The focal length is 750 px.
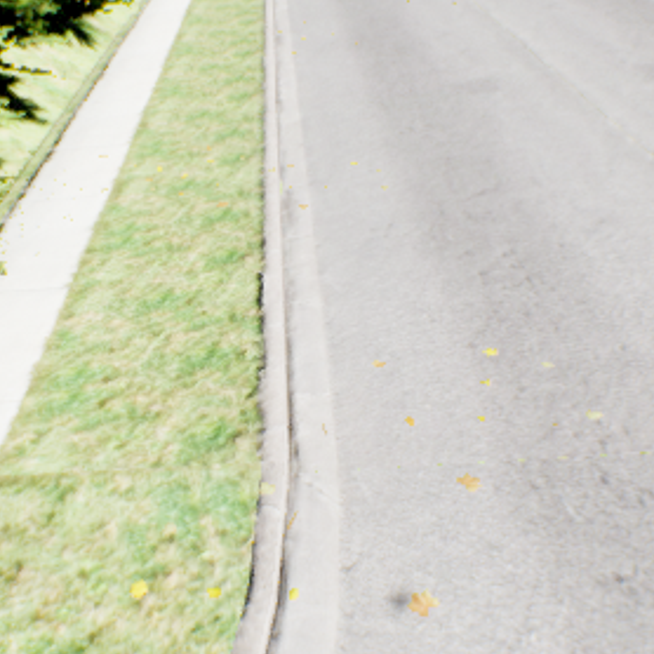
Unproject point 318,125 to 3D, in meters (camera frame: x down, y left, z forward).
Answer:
(-2.92, 0.18, 10.94)

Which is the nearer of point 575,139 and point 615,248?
point 615,248

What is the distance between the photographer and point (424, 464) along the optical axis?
17.2 ft

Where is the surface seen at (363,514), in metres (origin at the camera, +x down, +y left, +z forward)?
(1.19, -0.20, 4.89)

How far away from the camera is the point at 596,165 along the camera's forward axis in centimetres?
918

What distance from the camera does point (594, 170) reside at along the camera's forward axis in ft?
29.8

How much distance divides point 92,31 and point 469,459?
562 inches

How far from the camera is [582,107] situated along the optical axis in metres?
10.9

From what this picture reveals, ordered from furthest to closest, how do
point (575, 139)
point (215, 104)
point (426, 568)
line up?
1. point (215, 104)
2. point (575, 139)
3. point (426, 568)

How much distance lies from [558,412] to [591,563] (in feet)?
4.32

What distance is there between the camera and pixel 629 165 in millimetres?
9129

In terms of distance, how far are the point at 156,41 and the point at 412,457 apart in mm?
13172

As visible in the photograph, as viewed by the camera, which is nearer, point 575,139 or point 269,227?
point 269,227

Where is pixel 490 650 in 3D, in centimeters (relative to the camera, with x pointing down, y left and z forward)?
(168, -82, 408)

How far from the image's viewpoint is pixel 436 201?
8.64 metres

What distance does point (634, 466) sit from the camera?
5187 mm

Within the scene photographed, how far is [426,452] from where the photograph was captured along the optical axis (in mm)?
5337

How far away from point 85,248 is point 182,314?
1895 mm

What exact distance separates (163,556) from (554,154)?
717 centimetres

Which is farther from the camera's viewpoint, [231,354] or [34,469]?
[231,354]

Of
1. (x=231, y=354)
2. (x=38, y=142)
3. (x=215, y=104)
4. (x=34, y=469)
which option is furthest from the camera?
(x=215, y=104)

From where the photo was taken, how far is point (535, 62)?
12755mm

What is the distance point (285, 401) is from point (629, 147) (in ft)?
20.1
